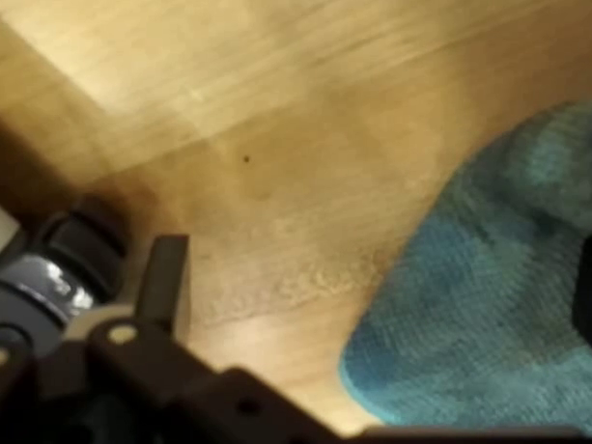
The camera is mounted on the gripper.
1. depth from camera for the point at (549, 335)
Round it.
~17 centimetres.
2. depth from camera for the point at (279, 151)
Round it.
~16 centimetres.
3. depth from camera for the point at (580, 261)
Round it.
~16 centimetres.
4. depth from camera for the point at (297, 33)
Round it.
~15 centimetres.
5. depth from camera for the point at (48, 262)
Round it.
~15 centimetres.
